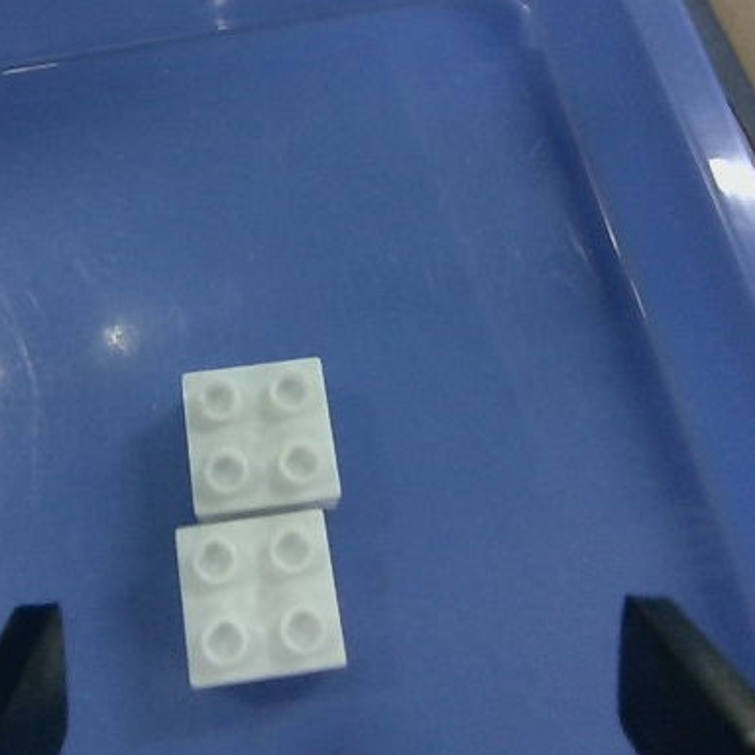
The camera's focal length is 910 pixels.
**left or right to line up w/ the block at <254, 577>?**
left

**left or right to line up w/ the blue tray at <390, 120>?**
right

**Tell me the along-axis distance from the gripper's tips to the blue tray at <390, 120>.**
roughly 4 in

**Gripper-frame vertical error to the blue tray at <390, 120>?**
4 in up

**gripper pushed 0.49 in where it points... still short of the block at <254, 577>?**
yes

